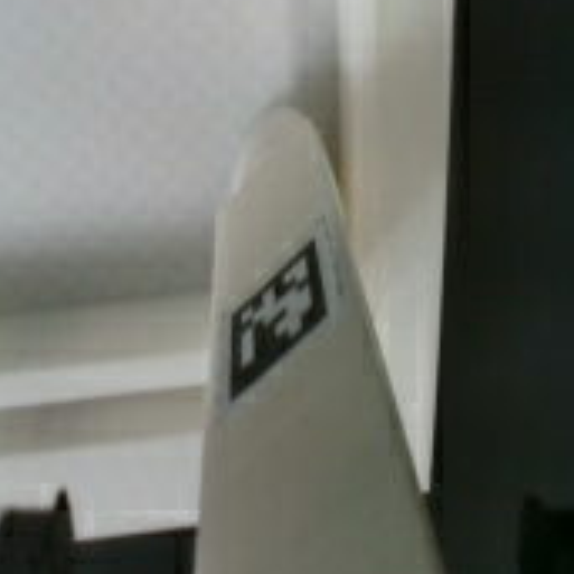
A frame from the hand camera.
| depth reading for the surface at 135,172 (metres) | 0.178 |
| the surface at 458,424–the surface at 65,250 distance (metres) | 0.153 |
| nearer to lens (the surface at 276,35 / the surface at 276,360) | surface at 276,360 |
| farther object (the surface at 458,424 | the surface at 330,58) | surface at 458,424 |
